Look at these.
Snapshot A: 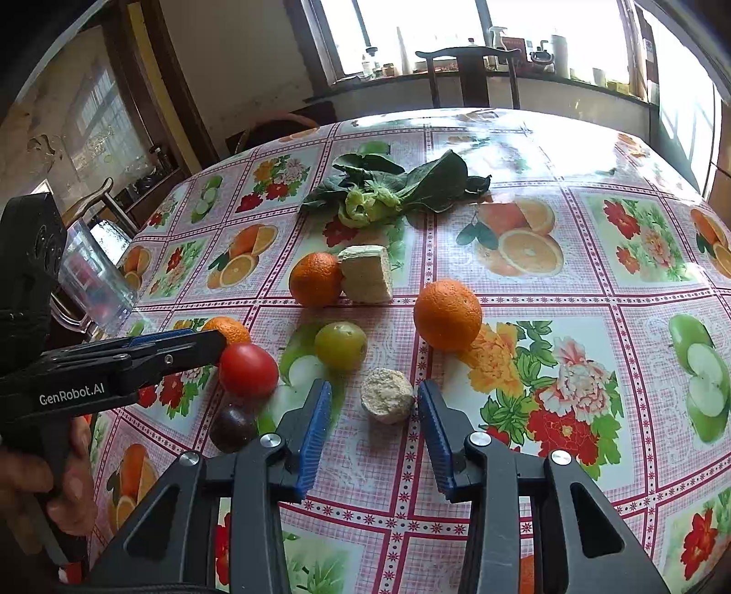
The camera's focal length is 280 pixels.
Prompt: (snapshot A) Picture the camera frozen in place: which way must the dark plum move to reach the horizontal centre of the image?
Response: right

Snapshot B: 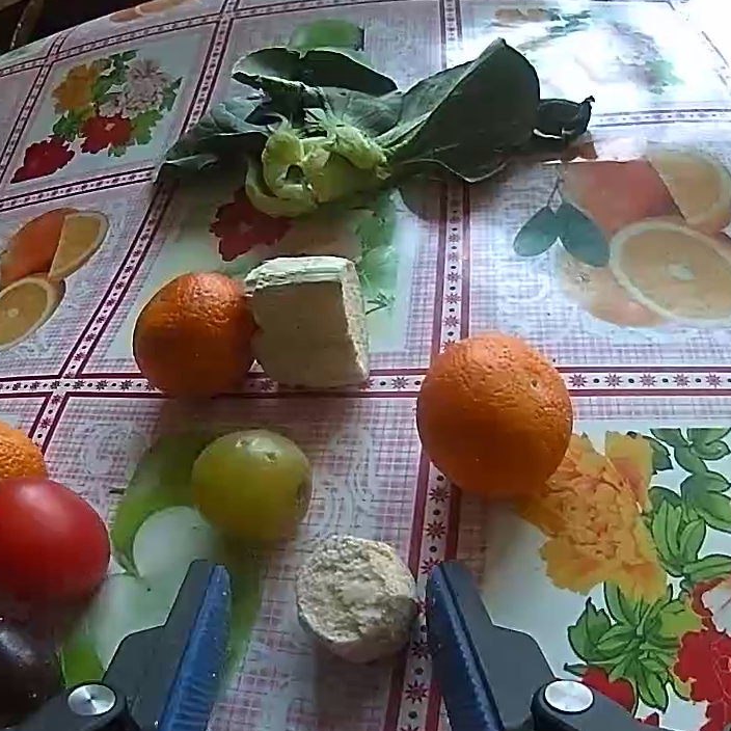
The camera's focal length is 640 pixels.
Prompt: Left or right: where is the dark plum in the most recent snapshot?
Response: left

